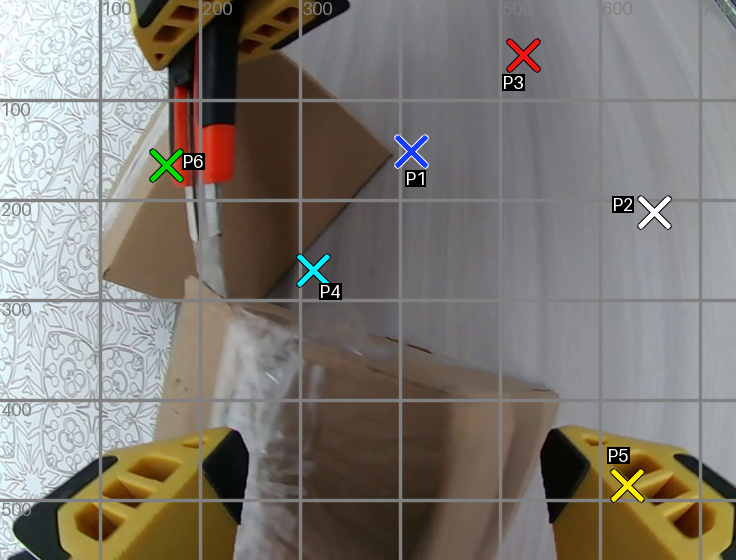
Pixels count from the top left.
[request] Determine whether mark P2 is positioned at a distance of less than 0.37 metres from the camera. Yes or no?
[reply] yes
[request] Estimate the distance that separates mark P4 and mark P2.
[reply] 0.278 metres
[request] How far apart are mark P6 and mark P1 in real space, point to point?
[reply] 0.199 metres
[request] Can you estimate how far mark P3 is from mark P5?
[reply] 0.335 metres
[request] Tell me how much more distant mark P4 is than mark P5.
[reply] 0.286 metres
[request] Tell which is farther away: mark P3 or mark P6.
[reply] mark P3
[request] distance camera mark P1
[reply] 0.321 metres
